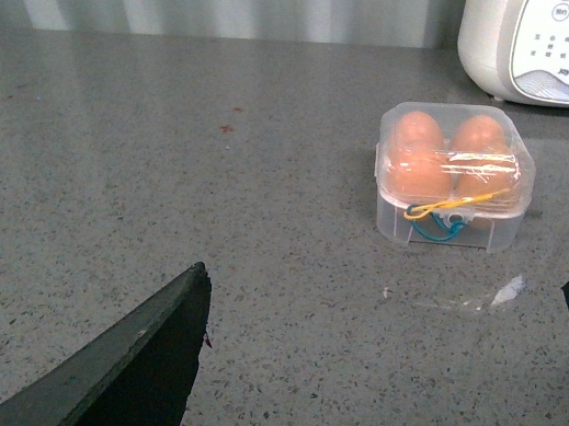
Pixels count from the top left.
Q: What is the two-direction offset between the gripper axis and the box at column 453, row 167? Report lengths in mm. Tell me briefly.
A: You'd move 55 millimeters right and 54 millimeters down.
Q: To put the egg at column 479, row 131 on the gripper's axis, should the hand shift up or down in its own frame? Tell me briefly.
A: Move down.
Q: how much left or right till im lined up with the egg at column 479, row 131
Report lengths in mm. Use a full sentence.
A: To be in line with the egg at column 479, row 131, the fingertips should slide 83 millimeters right.
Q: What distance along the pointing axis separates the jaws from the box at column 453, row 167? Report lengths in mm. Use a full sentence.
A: Only counting the approach direction, the box at column 453, row 167 is forward of the fingertip plane by 160 millimeters.
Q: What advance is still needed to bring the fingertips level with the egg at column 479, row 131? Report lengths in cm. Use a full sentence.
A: The approach depth from the fingertips to the egg at column 479, row 131 is about 21 centimeters.
